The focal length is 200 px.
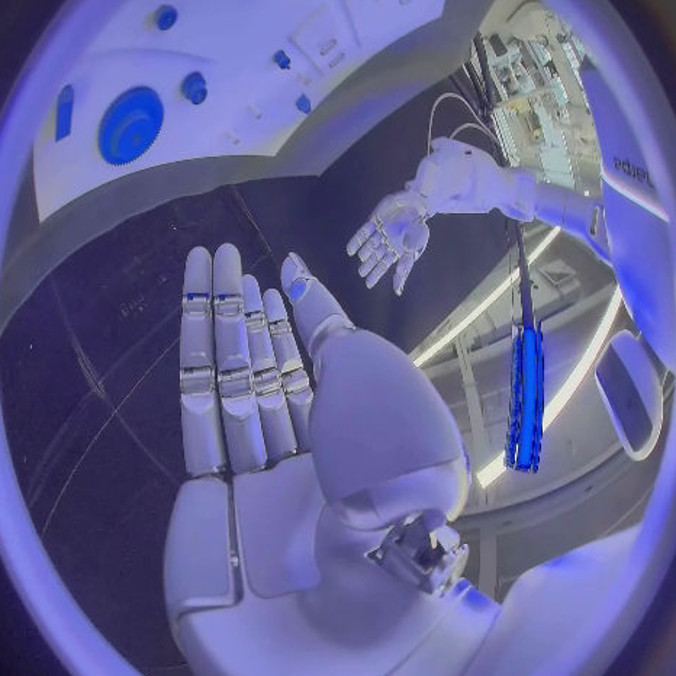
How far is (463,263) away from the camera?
1182mm

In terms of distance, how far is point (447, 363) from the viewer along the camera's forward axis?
275.9cm

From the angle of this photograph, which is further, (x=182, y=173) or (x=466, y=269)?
(x=466, y=269)

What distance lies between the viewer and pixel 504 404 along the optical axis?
2.159 meters

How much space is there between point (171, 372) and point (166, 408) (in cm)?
10.5

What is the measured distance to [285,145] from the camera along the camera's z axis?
0.332 meters

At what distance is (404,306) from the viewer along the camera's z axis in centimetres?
126.5

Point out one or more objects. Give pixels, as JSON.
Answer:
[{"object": "disc", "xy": [131, 125]}, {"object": "board", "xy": [254, 31]}]

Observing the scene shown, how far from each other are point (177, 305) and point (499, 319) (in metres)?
3.772

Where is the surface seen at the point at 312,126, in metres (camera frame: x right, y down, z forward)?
(-0.054, -0.368, 0.331)

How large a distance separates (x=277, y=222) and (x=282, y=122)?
0.693 metres

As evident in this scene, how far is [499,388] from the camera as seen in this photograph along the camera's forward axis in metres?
2.199

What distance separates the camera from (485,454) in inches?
66.24

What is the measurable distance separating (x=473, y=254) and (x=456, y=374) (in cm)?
189.0

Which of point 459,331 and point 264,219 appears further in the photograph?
point 459,331

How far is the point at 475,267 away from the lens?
121.1 cm

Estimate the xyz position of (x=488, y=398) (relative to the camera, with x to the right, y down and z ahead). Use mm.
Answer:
(2145, 695, 2285)

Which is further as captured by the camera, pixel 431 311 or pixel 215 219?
pixel 431 311
